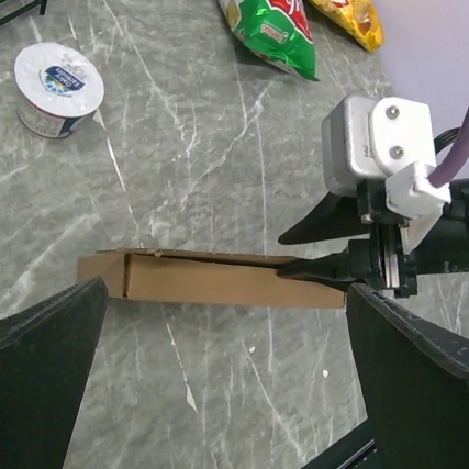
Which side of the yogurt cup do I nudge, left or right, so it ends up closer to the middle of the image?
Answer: left
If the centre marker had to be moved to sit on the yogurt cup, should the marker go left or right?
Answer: left
